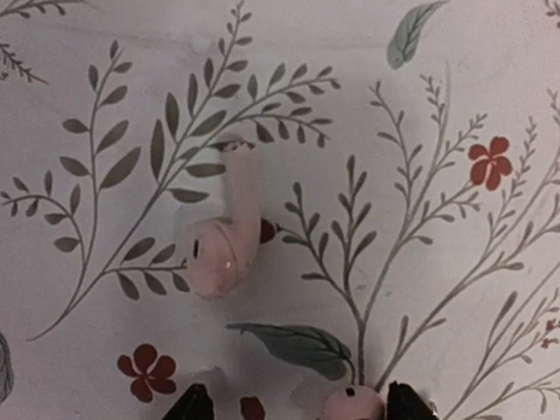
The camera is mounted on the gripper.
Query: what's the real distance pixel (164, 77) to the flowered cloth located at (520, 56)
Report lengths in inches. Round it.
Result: 4 in
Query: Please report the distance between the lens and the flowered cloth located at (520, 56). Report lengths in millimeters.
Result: 93 mm
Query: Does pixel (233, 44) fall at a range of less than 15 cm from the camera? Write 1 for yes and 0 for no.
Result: 1
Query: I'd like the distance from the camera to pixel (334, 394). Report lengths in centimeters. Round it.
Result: 9 cm
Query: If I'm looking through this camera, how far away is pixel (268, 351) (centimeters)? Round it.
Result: 10 cm
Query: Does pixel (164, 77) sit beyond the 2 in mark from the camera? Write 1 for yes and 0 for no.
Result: 1
